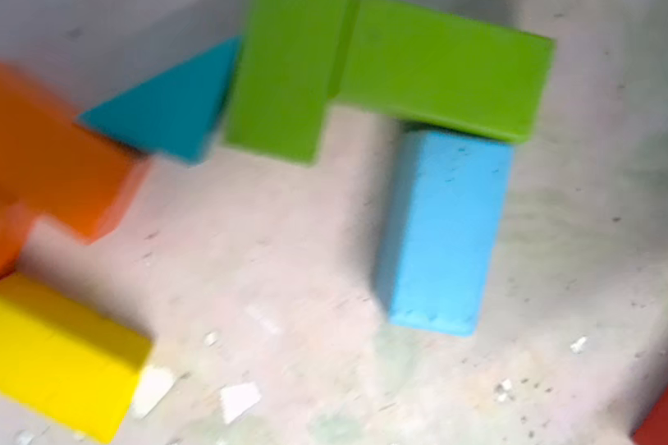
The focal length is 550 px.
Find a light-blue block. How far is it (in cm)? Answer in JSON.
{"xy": [454, 171], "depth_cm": 16.7}
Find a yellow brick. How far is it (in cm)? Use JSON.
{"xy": [43, 348], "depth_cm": 17.9}
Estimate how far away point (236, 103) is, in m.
0.164
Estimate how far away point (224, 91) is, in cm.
16.8
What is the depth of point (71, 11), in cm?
18.9
